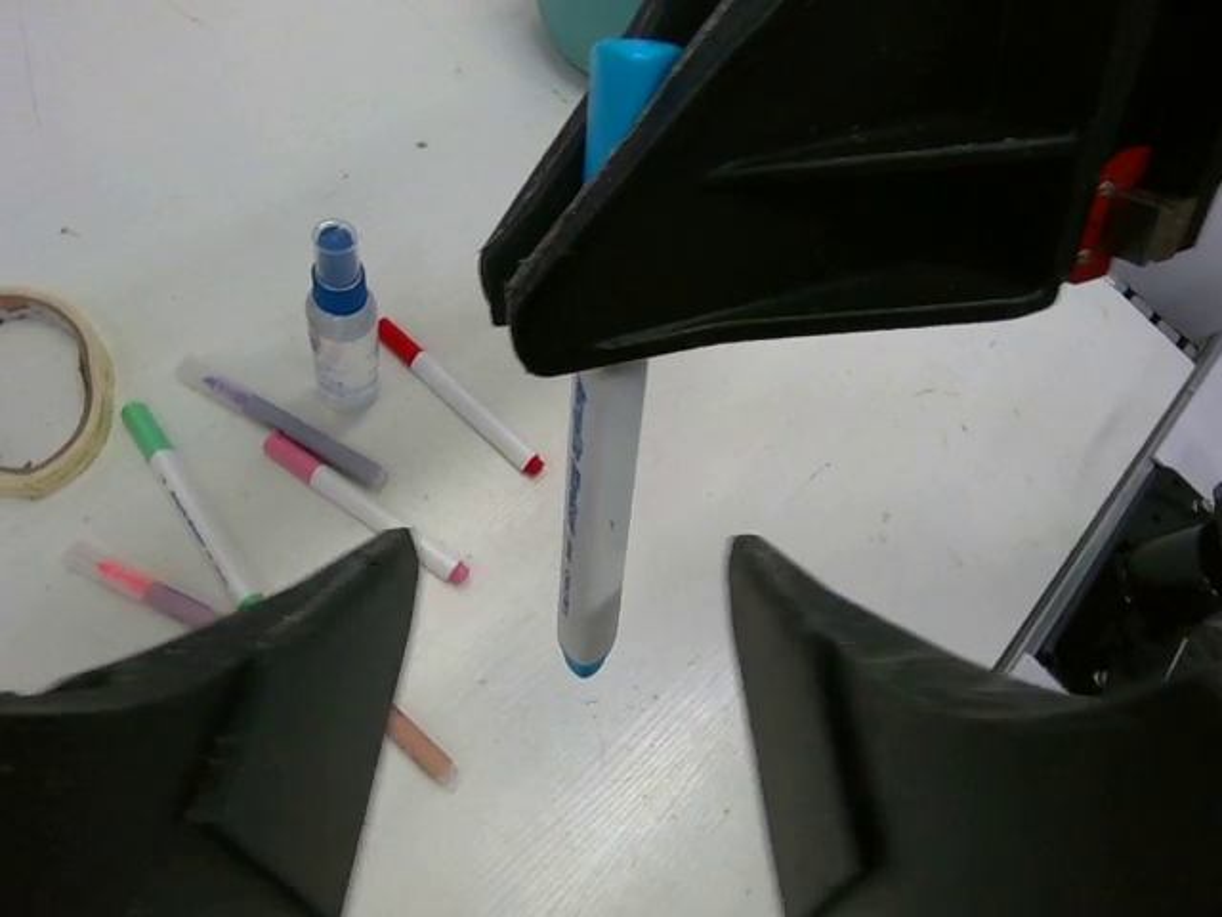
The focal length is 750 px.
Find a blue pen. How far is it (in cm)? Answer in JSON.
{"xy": [631, 67], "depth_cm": 10.3}
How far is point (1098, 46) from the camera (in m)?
0.090
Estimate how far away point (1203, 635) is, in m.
0.473
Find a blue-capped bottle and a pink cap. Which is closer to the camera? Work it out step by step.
Blue-capped bottle: pixel (340, 306), depth ≈ 32.0 cm
Pink cap: pixel (281, 449), depth ≈ 38.0 cm
Depths: 32.0 < 38.0
Answer: blue-capped bottle
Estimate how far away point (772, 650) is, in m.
0.111
